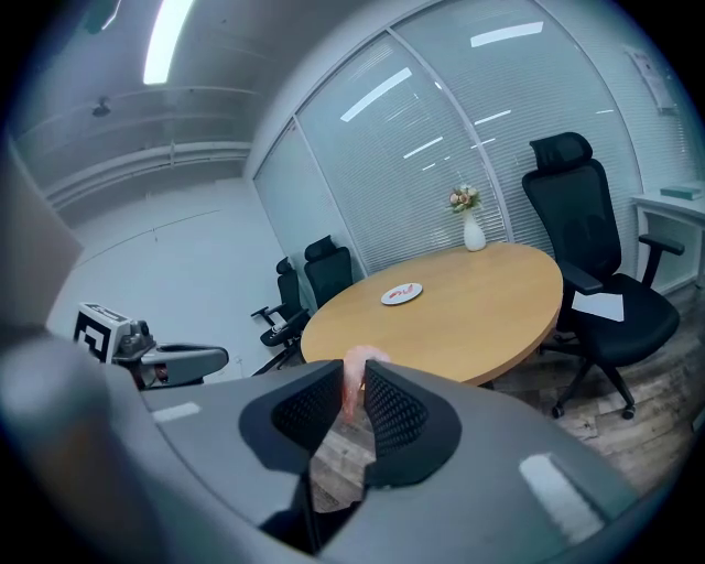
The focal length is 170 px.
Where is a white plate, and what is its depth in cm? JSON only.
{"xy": [404, 292], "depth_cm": 59.0}
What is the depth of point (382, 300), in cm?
59.5
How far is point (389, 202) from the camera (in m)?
1.086
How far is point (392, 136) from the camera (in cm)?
85.8
